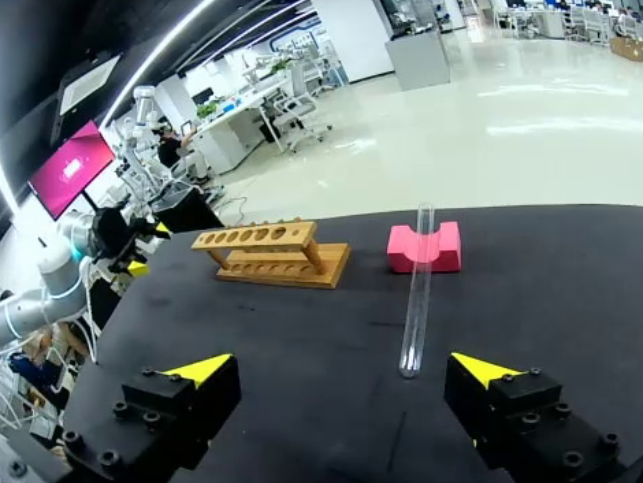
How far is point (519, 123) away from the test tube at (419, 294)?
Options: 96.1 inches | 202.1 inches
96.1 inches
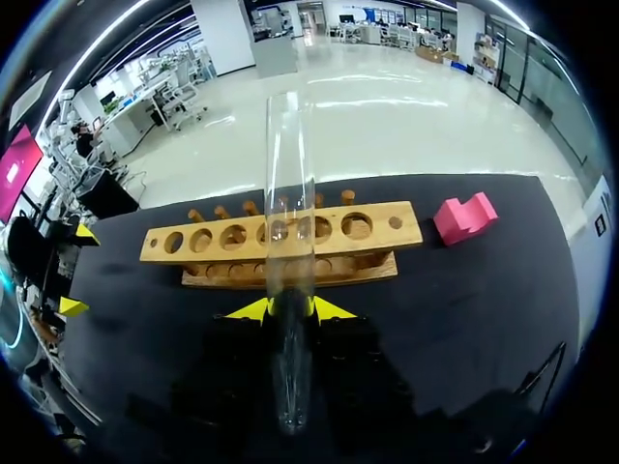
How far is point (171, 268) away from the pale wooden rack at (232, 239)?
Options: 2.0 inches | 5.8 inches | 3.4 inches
5.8 inches
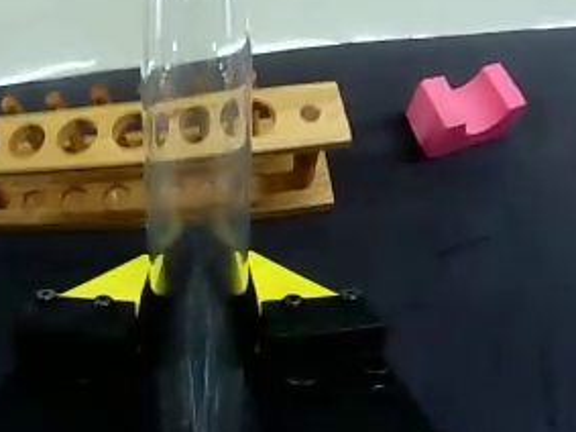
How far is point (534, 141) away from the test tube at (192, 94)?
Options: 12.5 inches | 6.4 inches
12.5 inches
